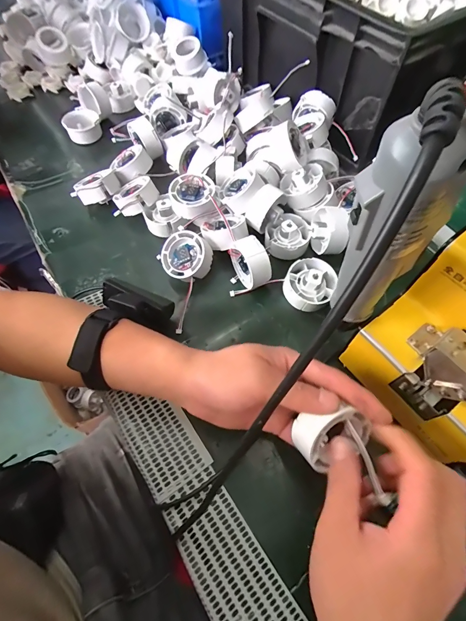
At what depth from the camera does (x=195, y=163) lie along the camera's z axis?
1.356 ft

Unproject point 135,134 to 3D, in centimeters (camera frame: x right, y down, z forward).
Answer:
(-13.9, -25.1, 45.6)

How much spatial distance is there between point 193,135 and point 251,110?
0.280 feet

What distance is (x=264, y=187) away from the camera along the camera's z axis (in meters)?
0.371

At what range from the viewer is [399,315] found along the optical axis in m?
0.265

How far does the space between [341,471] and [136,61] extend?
63.9 centimetres

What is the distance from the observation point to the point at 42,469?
43.2 centimetres

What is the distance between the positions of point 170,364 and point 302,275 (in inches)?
7.07

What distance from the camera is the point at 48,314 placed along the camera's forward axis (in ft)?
0.970

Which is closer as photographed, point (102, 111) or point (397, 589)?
point (397, 589)

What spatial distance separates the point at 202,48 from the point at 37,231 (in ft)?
1.314

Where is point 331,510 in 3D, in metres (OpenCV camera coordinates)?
(0.062, 0.127, 0.208)

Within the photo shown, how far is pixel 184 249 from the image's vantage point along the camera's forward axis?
0.364 metres

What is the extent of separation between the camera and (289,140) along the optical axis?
1.197 ft

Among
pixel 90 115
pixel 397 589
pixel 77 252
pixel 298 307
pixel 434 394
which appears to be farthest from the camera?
pixel 90 115

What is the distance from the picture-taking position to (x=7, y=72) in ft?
1.997

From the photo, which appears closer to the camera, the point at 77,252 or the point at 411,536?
the point at 411,536

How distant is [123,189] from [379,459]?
40.7 centimetres

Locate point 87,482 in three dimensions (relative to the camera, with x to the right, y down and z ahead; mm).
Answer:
(-194, 230, 439)

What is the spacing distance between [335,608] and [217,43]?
73.6 cm

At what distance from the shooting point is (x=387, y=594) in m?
0.172

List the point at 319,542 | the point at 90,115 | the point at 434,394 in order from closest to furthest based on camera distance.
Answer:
the point at 319,542, the point at 434,394, the point at 90,115

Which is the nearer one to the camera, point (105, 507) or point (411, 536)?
point (411, 536)
